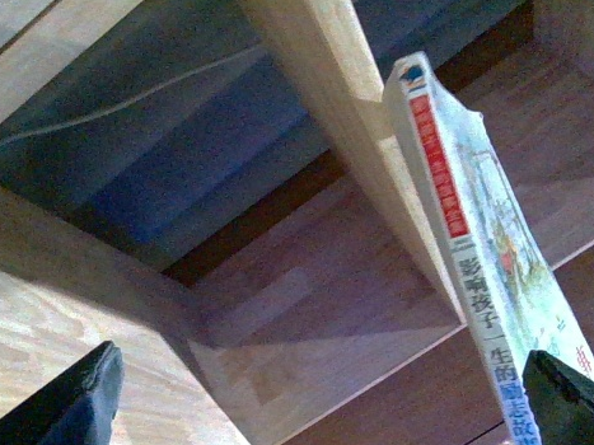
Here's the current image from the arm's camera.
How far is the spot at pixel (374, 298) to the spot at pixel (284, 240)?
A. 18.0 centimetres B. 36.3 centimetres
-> A. 18.0 centimetres
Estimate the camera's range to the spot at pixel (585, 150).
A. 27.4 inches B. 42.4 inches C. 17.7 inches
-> A. 27.4 inches
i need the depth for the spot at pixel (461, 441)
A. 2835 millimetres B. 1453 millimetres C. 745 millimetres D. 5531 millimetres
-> C. 745 millimetres
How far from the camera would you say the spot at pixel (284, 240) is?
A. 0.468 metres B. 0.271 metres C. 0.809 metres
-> C. 0.809 metres
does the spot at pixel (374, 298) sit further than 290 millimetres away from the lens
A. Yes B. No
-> A. Yes
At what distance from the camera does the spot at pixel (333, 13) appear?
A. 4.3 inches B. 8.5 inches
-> B. 8.5 inches
